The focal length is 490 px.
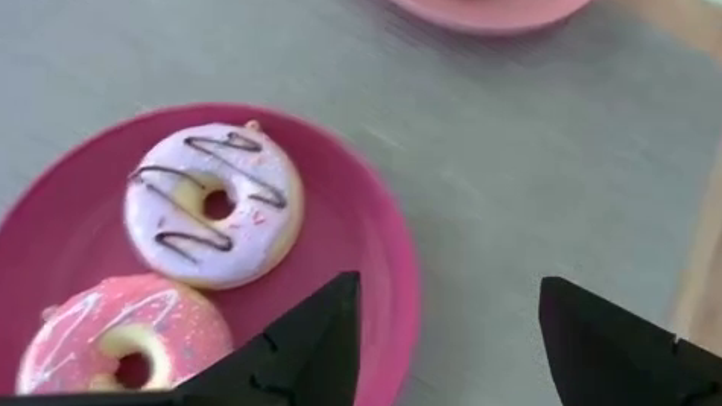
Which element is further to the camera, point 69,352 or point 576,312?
point 69,352

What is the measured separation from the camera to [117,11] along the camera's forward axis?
327 mm

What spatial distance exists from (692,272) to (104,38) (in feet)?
1.325

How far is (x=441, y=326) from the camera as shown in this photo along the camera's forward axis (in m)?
0.276

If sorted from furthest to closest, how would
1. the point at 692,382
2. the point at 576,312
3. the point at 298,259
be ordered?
1. the point at 298,259
2. the point at 576,312
3. the point at 692,382

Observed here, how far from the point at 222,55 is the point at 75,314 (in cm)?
18.1

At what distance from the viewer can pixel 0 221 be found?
27.5 cm

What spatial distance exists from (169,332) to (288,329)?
13.5 cm

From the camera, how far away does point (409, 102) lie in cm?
32.5

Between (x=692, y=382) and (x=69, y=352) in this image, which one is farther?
(x=69, y=352)

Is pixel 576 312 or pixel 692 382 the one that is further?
pixel 576 312

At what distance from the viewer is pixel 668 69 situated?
0.357 m

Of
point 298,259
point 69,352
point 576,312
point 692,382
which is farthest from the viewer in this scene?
point 298,259

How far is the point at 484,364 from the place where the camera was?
0.270 m

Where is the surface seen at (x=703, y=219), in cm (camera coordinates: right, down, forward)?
(23.8, 1.1, 31.7)

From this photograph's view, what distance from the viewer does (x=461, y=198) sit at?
0.999ft

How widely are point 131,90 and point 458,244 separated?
0.708 feet

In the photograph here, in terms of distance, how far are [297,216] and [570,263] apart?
170mm

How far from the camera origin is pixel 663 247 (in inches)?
12.09

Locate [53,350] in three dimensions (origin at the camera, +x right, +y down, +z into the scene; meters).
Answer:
(-0.120, 0.058, 0.204)

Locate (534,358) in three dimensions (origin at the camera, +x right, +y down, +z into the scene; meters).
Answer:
(0.100, 0.090, 0.274)

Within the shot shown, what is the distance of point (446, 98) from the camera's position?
1.079 ft

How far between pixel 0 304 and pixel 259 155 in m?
0.135
